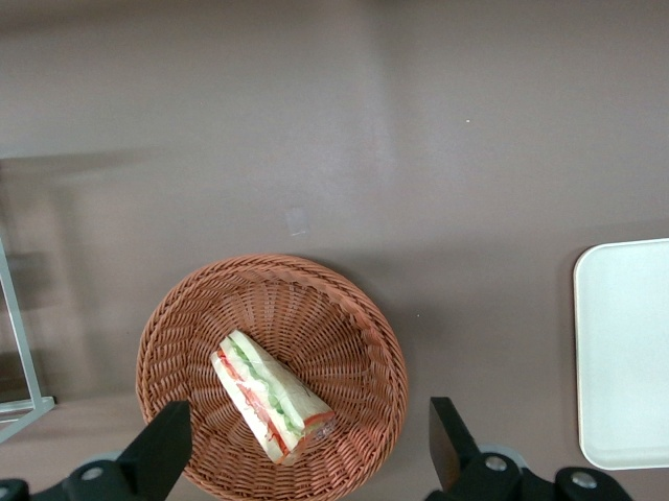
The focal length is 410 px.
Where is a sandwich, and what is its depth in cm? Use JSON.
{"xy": [270, 395], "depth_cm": 39.8}
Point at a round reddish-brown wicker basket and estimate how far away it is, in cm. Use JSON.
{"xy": [345, 314], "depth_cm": 44.9}
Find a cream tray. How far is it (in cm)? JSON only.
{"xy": [627, 356], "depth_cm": 44.4}
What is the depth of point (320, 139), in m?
0.44
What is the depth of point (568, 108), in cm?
41.9
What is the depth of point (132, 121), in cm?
45.3
